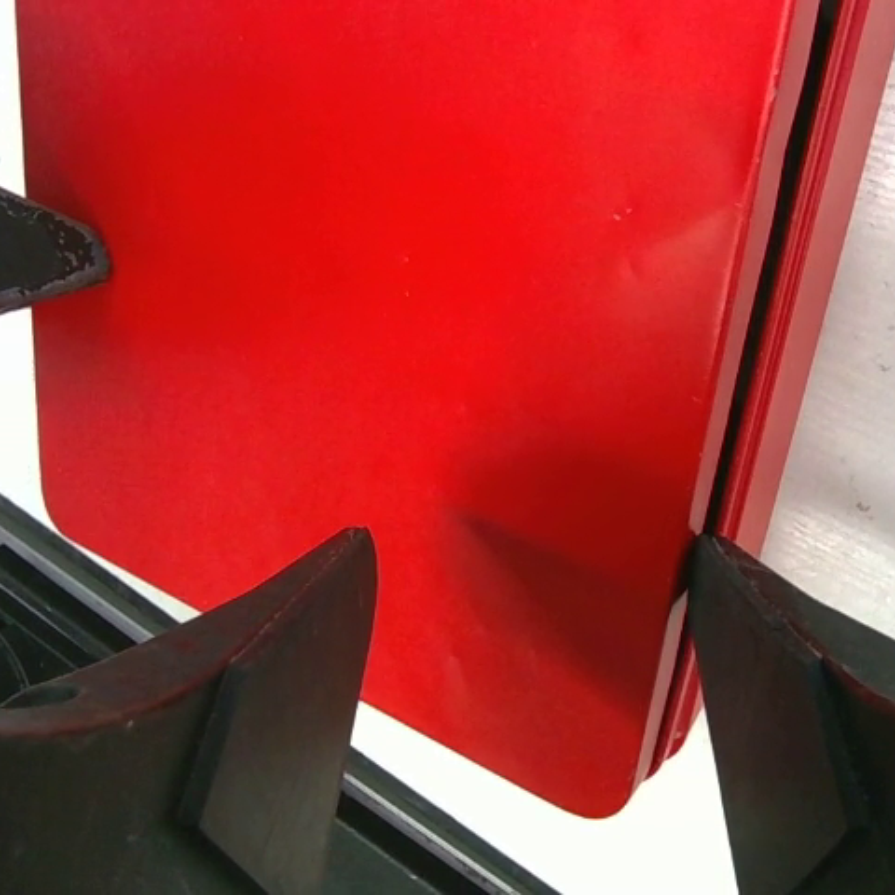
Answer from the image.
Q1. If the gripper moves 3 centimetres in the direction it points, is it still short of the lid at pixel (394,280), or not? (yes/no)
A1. yes

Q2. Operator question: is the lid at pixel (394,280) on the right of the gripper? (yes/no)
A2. no

